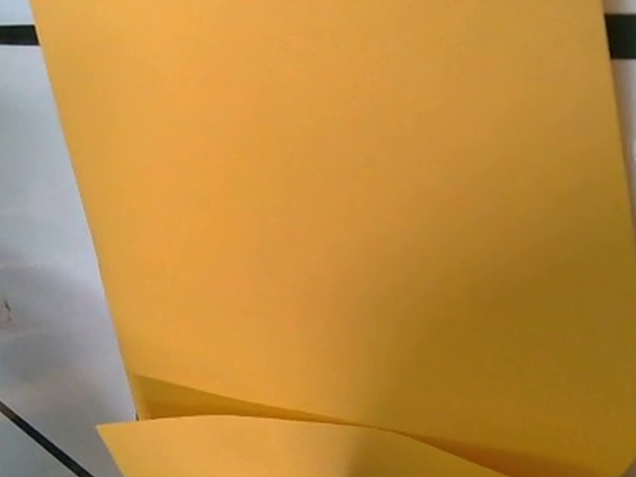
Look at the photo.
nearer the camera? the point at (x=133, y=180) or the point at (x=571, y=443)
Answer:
the point at (x=571, y=443)
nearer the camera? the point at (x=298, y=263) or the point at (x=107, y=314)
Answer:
the point at (x=298, y=263)
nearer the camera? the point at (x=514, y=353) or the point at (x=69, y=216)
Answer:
the point at (x=514, y=353)
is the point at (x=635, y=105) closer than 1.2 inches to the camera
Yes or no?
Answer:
no
